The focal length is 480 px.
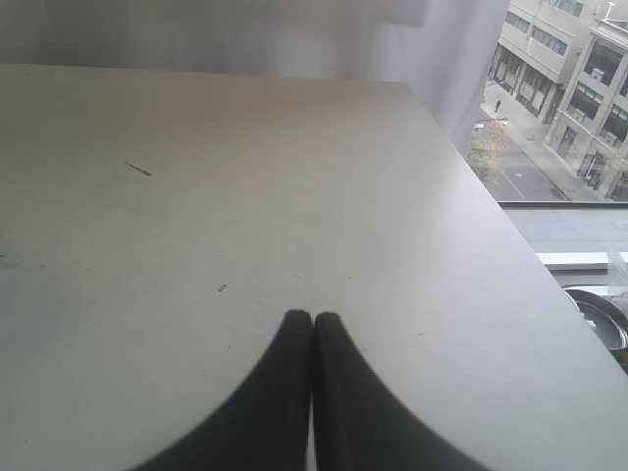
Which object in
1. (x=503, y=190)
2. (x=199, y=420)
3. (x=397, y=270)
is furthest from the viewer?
(x=503, y=190)

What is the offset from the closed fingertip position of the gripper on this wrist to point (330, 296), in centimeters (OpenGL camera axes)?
(1.4, -2.7, -23.4)

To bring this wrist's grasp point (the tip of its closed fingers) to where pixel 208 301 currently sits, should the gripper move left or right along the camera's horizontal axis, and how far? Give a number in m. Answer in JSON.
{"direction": "left", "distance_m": 0.073}

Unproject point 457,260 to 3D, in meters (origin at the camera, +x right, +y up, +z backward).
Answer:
(0.120, -0.036, -0.399)

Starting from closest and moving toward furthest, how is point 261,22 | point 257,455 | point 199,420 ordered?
point 257,455 → point 199,420 → point 261,22

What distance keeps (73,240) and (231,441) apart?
36.1cm

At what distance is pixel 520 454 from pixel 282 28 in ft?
2.162

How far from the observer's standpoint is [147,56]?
0.747 meters

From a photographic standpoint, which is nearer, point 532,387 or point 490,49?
point 532,387

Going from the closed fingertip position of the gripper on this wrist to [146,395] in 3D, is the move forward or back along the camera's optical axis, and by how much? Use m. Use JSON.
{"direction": "forward", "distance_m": 0.161}

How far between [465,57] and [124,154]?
60.3 cm

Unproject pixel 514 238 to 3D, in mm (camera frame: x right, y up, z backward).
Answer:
(178, -20, -428)

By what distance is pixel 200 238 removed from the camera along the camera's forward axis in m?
0.394

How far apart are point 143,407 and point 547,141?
225.4cm

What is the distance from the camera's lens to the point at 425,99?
0.865 m

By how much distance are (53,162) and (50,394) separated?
26.0 centimetres

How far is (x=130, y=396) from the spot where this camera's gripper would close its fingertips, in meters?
0.204

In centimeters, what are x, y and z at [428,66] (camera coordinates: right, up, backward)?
(19.8, 25.5, -82.7)

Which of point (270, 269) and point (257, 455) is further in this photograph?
point (270, 269)

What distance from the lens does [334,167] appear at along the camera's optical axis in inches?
19.89

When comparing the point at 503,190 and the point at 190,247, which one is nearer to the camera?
the point at 190,247

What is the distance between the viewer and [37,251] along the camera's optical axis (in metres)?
0.367

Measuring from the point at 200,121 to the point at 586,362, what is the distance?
1.460ft

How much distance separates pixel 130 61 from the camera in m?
0.748

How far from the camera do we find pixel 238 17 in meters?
0.730

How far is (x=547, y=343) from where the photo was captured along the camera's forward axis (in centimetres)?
33.5

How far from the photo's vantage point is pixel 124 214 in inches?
16.17
